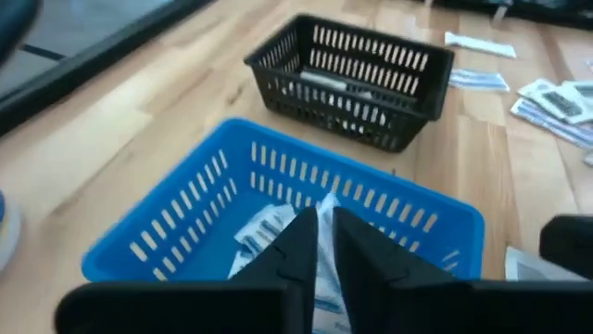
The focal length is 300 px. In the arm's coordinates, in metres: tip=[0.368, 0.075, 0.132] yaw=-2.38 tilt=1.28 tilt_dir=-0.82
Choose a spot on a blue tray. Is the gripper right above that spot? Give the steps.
Blue tray: at (252, 168)
Where the gripper would land: (315, 311)
Gap right in the image ≈ -0.040 m
Gap up in the image ≈ 0.087 m
Image right, in the arm's axes = (cos(yaw), sin(yaw)) = (cos(-2.38), sin(-2.38)) = (-0.724, -0.690)
Image up, in the arm's axes = (-sin(yaw), cos(yaw)) = (0.690, -0.724)
Move = gap right · image right + gap up · image up = -0.040 · (-0.724, -0.690) + 0.087 · (0.690, -0.724) = (0.089, -0.035) m
Goal = tip + move = (0.368, 0.075) + (0.089, -0.035) = (0.457, 0.040) m
Distance to move = √(0.089² + (-0.035)²) = 0.096 m
Lined up (within 0.02 m)? 0.096 ≥ 0.02, so no
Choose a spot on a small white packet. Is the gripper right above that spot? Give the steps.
Small white packet: at (476, 44)
Where the gripper would land: (315, 311)
Gap right in the image ≈ 0.226 m
Gap up in the image ≈ 0.337 m
Image right, in the arm's axes = (cos(yaw), sin(yaw)) = (cos(-2.38), sin(-2.38)) = (-0.724, -0.690)
Image up, in the arm's axes = (-sin(yaw), cos(yaw)) = (0.690, -0.724)
Move = gap right · image right + gap up · image up = 0.226 · (-0.724, -0.690) + 0.337 · (0.690, -0.724) = (0.069, -0.400) m
Goal = tip + move = (0.368, 0.075) + (0.069, -0.400) = (0.437, -0.325) m
Distance to move = √(0.069² + (-0.400)²) = 0.406 m
Lined up (within 0.02 m)? 0.406 ≥ 0.02, so no
